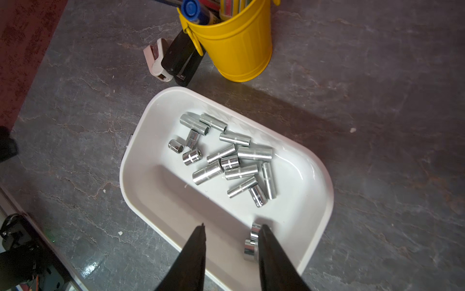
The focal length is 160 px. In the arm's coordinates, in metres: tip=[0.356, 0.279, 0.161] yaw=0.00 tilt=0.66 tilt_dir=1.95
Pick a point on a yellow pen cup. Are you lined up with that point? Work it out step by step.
Yellow pen cup: at (236, 43)
Going straight down, the gripper lands at: (257, 197)
Gap right in the image: about -0.012 m
Gap up in the image: about 0.164 m
Image right, in the arm's axes = (cos(yaw), sin(yaw)) = (cos(0.00), sin(0.00)) = (1.000, 0.000)
Image up, in the arm's axes = (-sin(yaw), cos(yaw)) = (0.000, 1.000)
Move = gap right * image right + gap up * image up = -0.012 * (1.000, 0.000) + 0.164 * (0.000, 1.000) = (-0.012, 0.164) m
Goal = tip + move = (0.356, 0.279) + (-0.012, 0.164) = (0.344, 0.443) m
Distance to move = sqrt((-0.012)^2 + 0.164^2) = 0.164 m
Lined up (within 0.02 m)? 0.164 >= 0.02, so no
